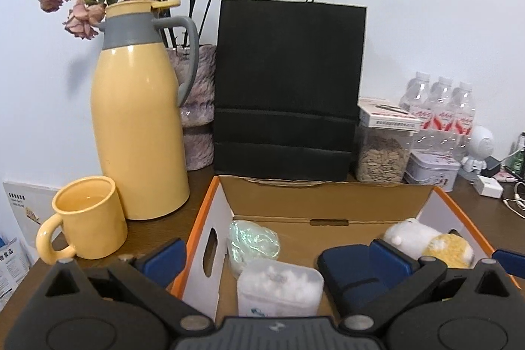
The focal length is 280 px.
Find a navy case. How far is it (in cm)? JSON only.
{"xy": [347, 280], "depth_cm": 26.7}
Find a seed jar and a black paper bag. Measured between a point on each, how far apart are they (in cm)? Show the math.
Seed jar: at (383, 152), depth ≈ 49.5 cm
Black paper bag: at (289, 88), depth ≈ 46.4 cm
Offset in the image plane ≈ 20.7 cm
Depth offset = 49.5 - 46.4 = 3.1 cm
Straight-line distance = sqrt(offset in the image plane^2 + depth offset^2) = sqrt(20.7^2 + 3.1^2) = 20.9 cm
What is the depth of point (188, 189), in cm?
44.7
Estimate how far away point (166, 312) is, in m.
0.062
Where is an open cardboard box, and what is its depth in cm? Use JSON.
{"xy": [330, 201], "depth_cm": 38.9}
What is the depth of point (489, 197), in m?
0.495
